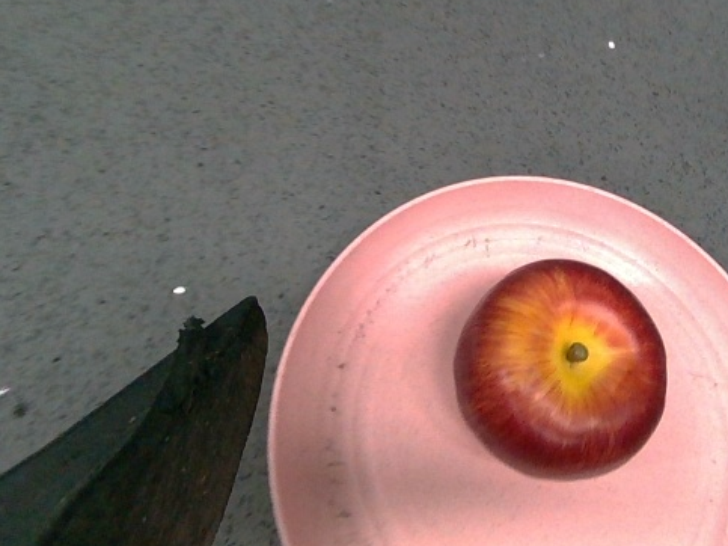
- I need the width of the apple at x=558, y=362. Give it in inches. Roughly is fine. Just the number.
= 3
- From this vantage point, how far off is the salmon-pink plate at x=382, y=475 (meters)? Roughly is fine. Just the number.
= 0.24
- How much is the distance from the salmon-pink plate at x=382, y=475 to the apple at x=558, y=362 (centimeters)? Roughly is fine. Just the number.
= 9
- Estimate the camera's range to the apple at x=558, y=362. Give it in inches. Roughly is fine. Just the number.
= 8
